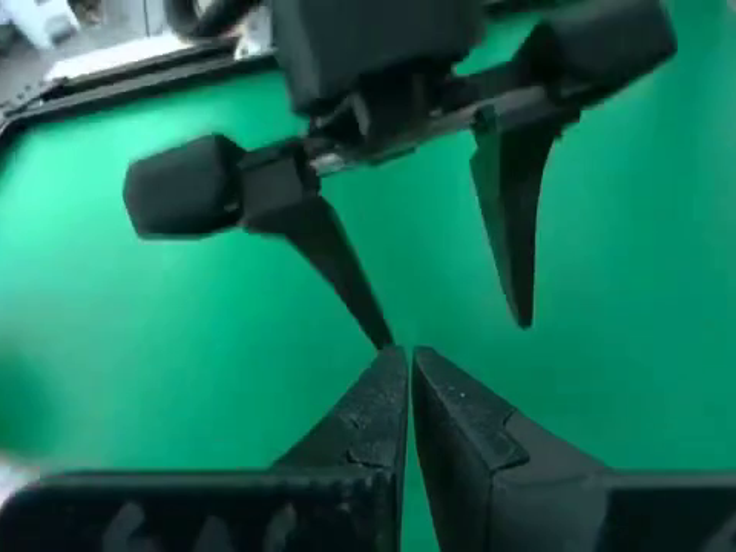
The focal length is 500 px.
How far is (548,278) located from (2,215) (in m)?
0.48

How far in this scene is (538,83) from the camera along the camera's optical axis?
0.17 m

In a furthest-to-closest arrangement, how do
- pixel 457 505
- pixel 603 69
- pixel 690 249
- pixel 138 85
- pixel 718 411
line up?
1. pixel 138 85
2. pixel 690 249
3. pixel 718 411
4. pixel 603 69
5. pixel 457 505

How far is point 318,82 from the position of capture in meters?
0.11

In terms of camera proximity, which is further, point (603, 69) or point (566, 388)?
point (566, 388)

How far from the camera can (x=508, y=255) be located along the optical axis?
17.9 cm

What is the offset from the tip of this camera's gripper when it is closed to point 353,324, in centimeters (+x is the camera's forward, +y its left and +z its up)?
(17.4, 1.7, -0.7)

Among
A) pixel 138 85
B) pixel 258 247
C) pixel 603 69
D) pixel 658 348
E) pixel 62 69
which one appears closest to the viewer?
pixel 603 69

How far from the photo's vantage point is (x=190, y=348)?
0.982 ft

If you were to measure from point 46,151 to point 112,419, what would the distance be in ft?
1.21

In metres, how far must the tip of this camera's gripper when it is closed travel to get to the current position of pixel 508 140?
0.09

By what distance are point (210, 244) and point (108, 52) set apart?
0.45 m

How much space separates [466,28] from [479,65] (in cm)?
34.0

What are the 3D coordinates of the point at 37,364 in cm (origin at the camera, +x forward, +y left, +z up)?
(32.1, 21.7, -5.8)

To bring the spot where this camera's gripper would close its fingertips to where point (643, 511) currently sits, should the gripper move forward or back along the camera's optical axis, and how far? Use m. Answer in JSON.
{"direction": "back", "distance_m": 0.074}

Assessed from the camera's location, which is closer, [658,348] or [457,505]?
[457,505]

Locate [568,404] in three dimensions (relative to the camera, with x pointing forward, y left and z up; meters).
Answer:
(0.227, -0.091, -0.059)

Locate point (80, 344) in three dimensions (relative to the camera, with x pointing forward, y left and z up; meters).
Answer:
(0.324, 0.190, -0.045)

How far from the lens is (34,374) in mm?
316

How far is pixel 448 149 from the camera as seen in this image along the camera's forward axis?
36.2cm

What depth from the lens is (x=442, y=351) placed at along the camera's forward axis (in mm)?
259

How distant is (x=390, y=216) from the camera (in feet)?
1.09

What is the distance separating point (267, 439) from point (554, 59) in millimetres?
209

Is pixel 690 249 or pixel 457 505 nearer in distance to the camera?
pixel 457 505

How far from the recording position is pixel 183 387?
0.28m

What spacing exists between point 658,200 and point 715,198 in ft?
0.09

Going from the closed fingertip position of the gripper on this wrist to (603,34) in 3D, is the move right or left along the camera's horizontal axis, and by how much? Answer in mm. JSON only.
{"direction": "right", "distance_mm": 63}
